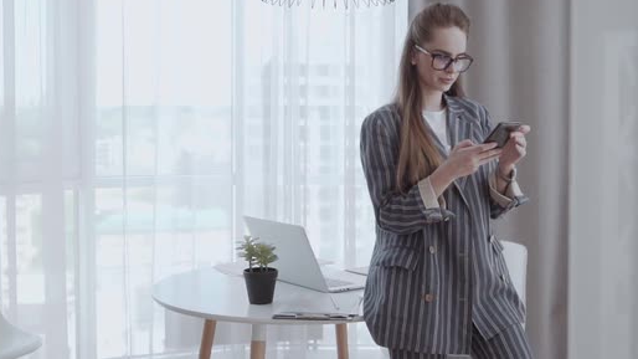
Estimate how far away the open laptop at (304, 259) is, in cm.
215.6
